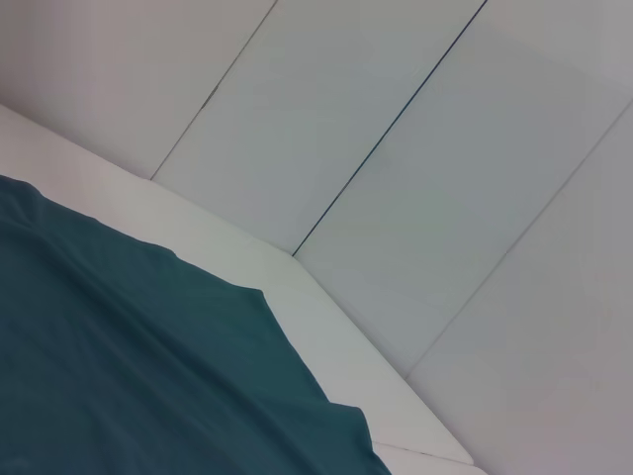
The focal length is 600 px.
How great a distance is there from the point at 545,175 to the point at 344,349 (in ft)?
1.40

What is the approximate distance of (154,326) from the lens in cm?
54.0

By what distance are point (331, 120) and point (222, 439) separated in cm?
77.1

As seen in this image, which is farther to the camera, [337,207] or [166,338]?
[337,207]

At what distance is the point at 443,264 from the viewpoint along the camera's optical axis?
104.8 centimetres

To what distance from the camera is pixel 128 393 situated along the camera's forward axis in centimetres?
44.2

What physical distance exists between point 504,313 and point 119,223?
1.963 feet

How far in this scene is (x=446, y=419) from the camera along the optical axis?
3.162ft

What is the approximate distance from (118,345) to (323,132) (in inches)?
28.74

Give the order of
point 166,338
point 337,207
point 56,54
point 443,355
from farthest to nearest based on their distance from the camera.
1. point 337,207
2. point 443,355
3. point 56,54
4. point 166,338

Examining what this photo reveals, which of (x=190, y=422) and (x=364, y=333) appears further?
(x=364, y=333)

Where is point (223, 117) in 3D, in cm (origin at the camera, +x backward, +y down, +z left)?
(-101.1, -20.9, 14.5)

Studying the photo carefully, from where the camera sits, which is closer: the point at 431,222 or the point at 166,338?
the point at 166,338

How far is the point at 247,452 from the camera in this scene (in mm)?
474

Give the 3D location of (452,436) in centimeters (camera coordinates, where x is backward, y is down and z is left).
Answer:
(-93.0, 29.9, -21.8)

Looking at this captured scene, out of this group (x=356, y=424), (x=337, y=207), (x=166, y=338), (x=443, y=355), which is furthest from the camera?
(x=337, y=207)

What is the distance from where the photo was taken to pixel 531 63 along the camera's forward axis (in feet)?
3.41

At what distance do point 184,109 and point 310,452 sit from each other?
625mm

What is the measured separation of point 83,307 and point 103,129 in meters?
0.49

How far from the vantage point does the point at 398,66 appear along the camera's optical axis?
44.65 inches

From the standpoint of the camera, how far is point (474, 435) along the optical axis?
0.93 meters

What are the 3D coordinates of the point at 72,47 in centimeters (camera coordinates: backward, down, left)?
(-83.8, -26.7, 32.7)

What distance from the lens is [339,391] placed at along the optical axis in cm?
75.4
